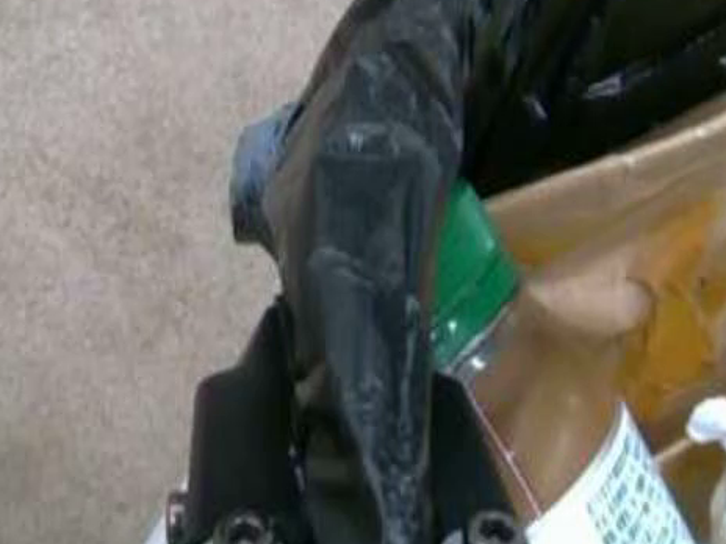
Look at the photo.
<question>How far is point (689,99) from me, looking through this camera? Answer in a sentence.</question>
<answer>Along the camera's viewing axis, point (689,99) is 17.2cm out.</answer>
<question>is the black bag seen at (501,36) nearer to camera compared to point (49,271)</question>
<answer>yep</answer>
